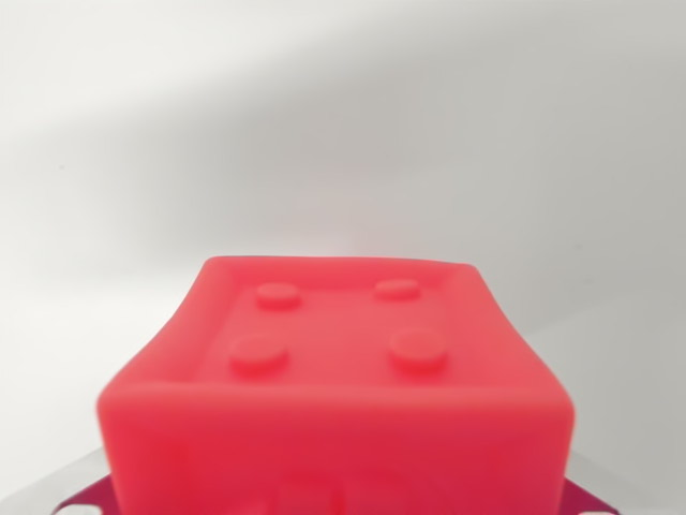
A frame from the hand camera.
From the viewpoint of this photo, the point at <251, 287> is 4 inches away.
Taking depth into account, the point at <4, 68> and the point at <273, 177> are 3 inches apart.
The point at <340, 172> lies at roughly 6 inches from the camera.
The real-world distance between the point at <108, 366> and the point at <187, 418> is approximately 5 inches.
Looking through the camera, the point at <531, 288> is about 6 inches away.
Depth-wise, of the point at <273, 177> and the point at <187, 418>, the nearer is the point at <187, 418>.
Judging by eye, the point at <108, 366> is 6 inches from the camera.
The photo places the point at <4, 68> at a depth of 6 inches.
